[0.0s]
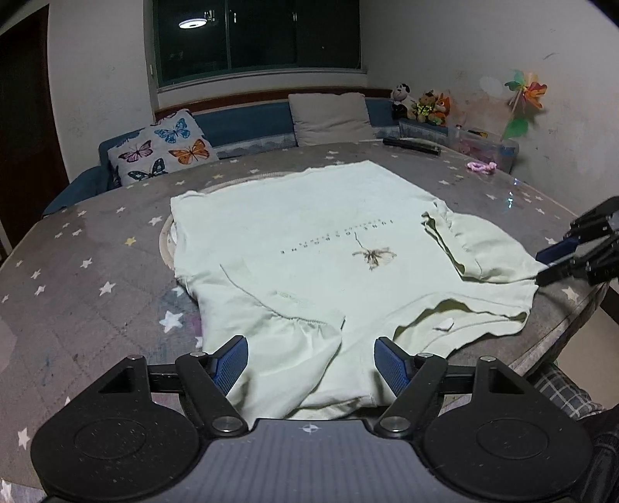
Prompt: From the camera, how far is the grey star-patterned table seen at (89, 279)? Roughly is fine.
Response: 29 cm

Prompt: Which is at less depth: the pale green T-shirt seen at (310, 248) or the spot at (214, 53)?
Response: The pale green T-shirt seen at (310, 248)

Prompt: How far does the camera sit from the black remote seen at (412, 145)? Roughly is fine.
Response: 70 cm

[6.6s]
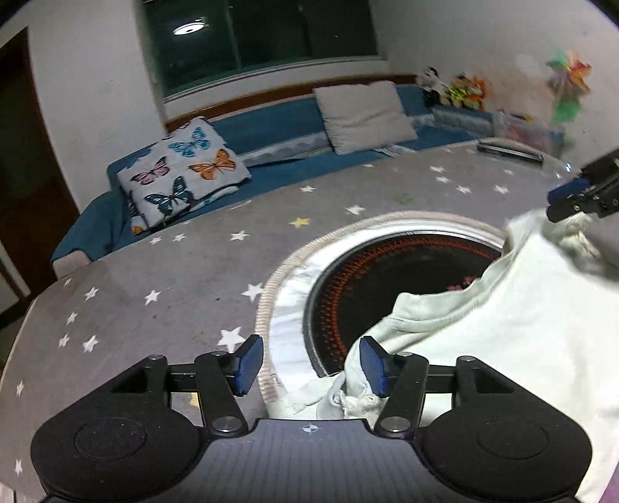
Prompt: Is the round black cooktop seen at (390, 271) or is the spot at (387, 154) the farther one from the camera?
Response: The spot at (387, 154)

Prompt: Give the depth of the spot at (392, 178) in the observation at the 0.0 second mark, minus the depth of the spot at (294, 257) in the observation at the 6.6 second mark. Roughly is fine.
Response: 16 cm

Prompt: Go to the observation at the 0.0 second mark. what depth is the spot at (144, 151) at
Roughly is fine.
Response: 138 cm

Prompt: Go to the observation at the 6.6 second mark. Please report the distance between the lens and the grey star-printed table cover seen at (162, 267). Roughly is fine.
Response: 35 cm

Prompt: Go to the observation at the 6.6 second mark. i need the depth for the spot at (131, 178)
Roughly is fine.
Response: 125 cm

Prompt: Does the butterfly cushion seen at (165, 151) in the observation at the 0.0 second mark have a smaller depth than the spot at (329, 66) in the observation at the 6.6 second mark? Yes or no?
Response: Yes

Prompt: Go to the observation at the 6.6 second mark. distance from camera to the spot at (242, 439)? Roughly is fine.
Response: 5 cm

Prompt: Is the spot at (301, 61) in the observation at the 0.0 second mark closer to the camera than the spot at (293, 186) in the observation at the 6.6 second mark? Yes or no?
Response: No

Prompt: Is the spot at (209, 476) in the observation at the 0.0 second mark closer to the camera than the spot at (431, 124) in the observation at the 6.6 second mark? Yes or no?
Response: Yes

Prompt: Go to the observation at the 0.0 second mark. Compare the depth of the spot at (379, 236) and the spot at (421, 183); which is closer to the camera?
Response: The spot at (379, 236)

